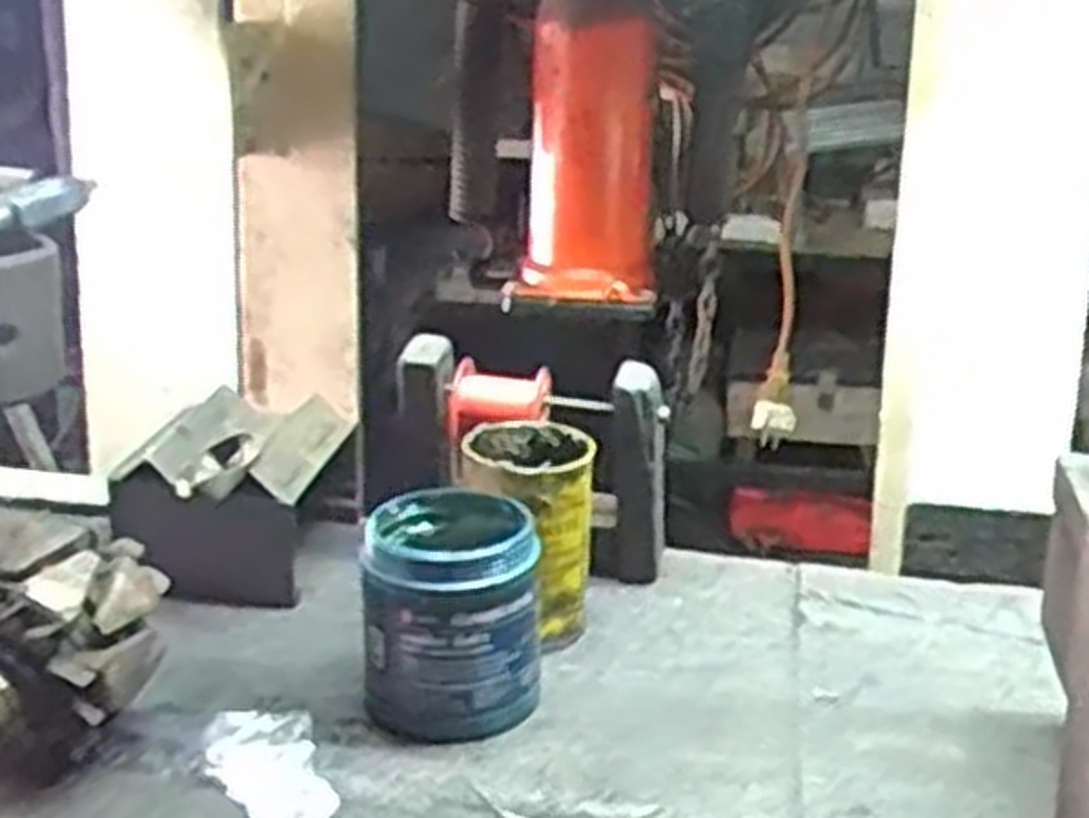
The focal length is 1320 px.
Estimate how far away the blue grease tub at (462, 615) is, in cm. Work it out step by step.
Opposite edges: (450, 487), (450, 744)
Real size ≈ 13.5 cm
Size in the image = 744 - 487 = 257 px
Distance = focal length * real size / size in the image = 1320 * 13.5 / 257 = 69.3 cm
